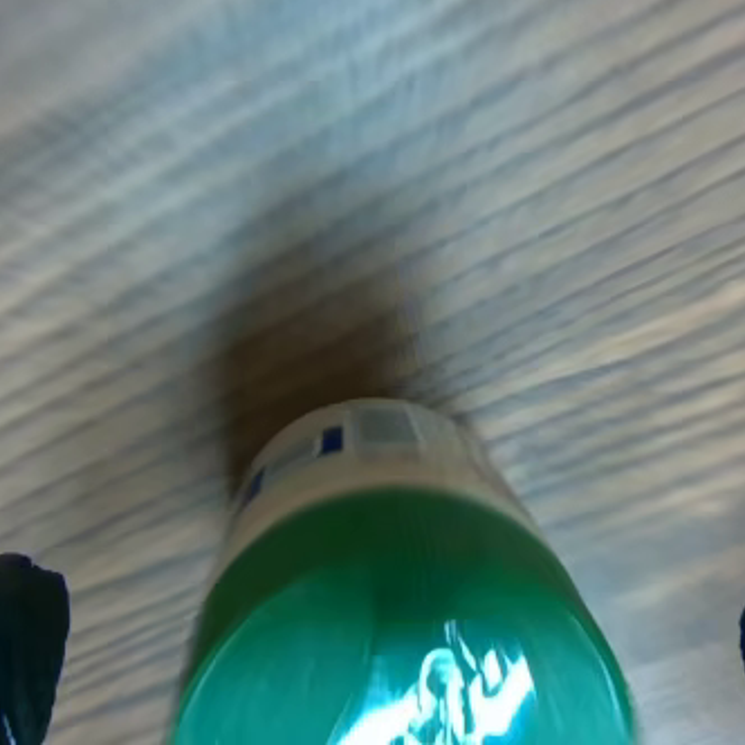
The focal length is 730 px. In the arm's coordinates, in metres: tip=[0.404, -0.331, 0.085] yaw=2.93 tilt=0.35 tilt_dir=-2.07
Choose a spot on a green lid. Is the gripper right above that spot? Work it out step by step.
Green lid: at (398, 624)
Going straight down, the gripper lands at: (391, 601)
Gap right in the picture ≈ 0.000 m
Gap up in the picture ≈ -0.002 m
Picture right, in the arm's axes = (cos(yaw), sin(yaw)) = (cos(2.93), sin(2.93)) = (-0.978, 0.210)
Picture up, in the arm's axes = (-sin(yaw), cos(yaw)) = (-0.210, -0.978)
Move = gap right * picture right + gap up * picture up = 0.000 * (-0.978, 0.210) + (-0.002) * (-0.210, -0.978) = (0.000, 0.002) m
New position = tip + move = (0.404, -0.331) + (0.000, 0.002) = (0.404, -0.329) m
Length of the move = sqrt(0.000^2 + 0.002^2) = 0.002 m
Lined up (within 0.02 m)? 0.002 < 0.02, so yes
